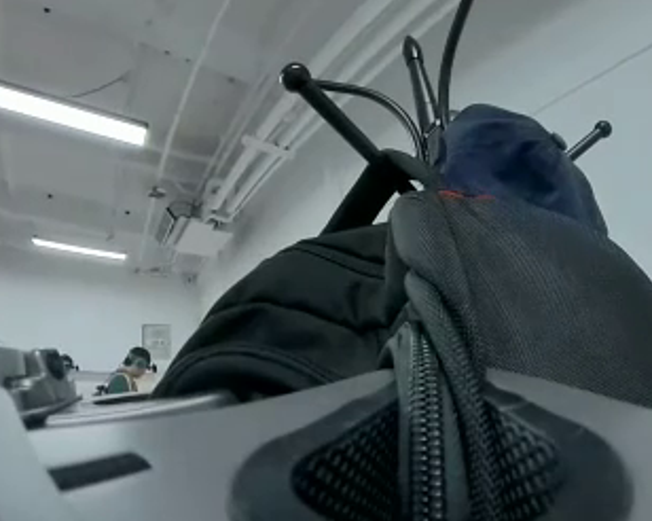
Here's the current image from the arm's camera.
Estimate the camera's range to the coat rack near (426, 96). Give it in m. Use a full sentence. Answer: In camera coordinates, the coat rack near (426, 96) has a depth of 0.35 m.
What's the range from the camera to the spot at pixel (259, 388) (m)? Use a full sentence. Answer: In this image, the depth of the spot at pixel (259, 388) is roughly 0.19 m.
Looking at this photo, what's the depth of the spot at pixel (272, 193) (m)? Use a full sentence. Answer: The depth of the spot at pixel (272, 193) is 3.40 m.
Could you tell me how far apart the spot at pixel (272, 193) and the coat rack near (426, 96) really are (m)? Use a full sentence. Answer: From the spot at pixel (272, 193) to the coat rack near (426, 96) it is 3.16 m.
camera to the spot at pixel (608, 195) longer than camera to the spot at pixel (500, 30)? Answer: no
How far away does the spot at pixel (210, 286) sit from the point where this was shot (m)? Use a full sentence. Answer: From the lens, the spot at pixel (210, 286) is about 5.34 m away.
